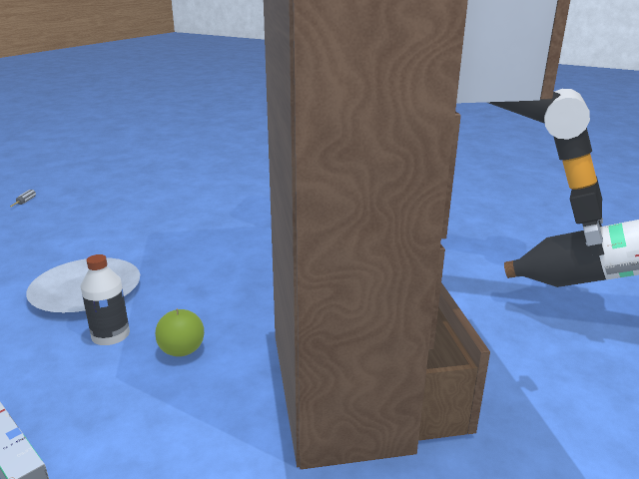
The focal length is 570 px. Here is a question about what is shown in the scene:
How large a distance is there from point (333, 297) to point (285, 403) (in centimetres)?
28.4

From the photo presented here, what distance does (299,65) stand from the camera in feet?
1.655

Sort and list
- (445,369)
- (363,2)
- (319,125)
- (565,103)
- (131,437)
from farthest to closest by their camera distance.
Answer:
1. (565,103)
2. (131,437)
3. (445,369)
4. (319,125)
5. (363,2)

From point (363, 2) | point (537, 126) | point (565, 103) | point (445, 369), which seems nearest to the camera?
point (363, 2)

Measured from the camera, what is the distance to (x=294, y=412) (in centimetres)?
71.3

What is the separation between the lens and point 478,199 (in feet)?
5.049

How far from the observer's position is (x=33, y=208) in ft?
4.814

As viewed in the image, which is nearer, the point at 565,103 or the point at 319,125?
the point at 319,125

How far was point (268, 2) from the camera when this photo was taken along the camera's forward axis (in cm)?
67.5

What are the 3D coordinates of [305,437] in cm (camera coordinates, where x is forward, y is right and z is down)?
(70.2, -1.8, 24.4)

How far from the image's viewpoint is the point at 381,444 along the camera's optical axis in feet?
2.395

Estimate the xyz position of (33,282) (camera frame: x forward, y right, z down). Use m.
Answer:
(1.097, -0.549, 0.083)

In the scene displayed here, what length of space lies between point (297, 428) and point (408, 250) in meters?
0.267

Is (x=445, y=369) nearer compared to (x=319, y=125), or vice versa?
(x=319, y=125)

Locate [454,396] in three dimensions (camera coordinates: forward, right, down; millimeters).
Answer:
(734, 174, 202)

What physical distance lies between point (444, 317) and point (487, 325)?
229 mm

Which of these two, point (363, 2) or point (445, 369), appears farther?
point (445, 369)

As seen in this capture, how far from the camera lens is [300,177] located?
0.551 m

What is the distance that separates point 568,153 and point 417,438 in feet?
1.658

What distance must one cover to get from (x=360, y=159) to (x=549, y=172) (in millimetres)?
1359

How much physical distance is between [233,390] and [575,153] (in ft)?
2.120

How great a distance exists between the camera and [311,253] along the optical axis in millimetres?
590

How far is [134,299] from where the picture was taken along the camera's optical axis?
108.0 centimetres
